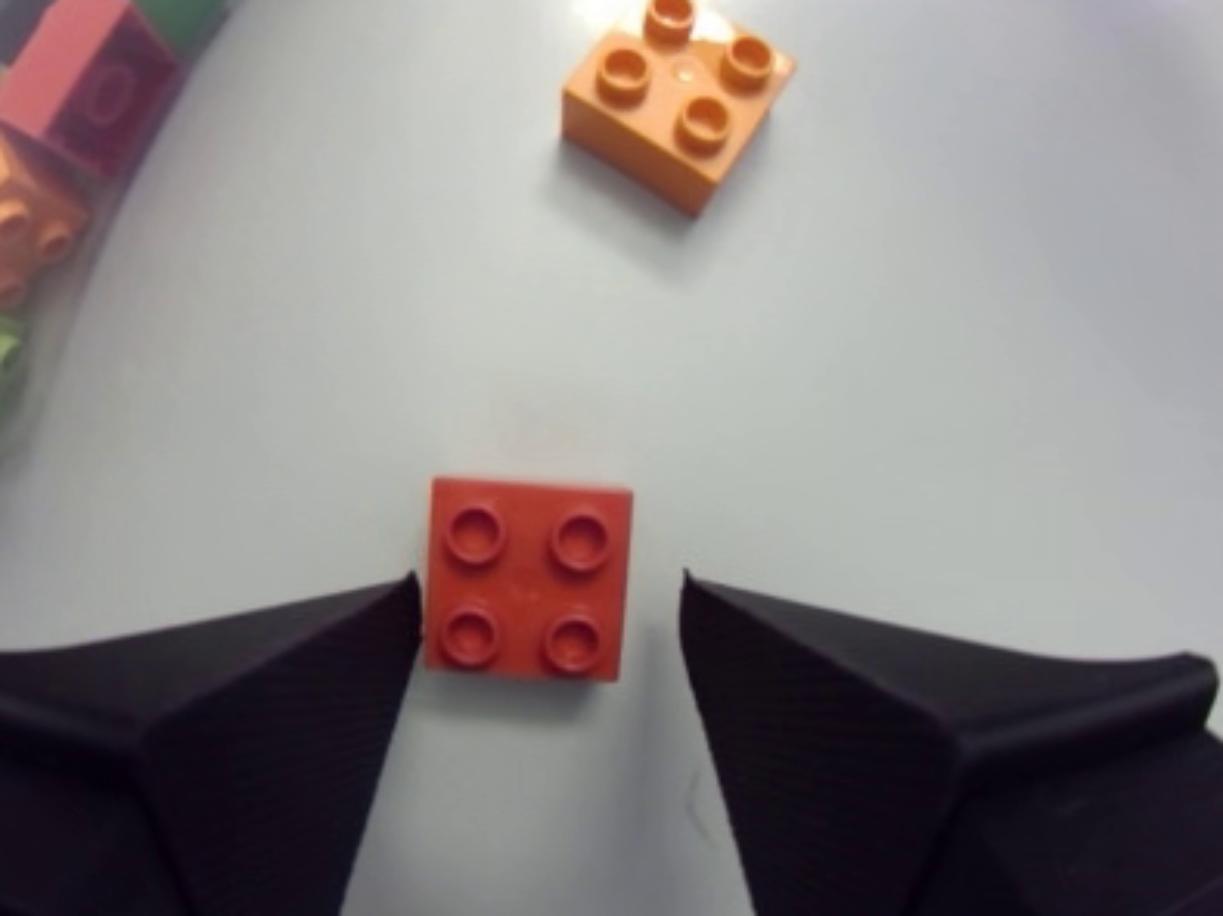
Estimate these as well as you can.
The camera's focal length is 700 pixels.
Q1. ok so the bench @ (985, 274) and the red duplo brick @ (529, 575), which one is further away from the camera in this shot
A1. bench

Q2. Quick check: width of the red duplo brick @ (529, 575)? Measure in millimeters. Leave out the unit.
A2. 32

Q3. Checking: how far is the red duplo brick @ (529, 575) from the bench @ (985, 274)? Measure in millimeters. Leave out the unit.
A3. 113

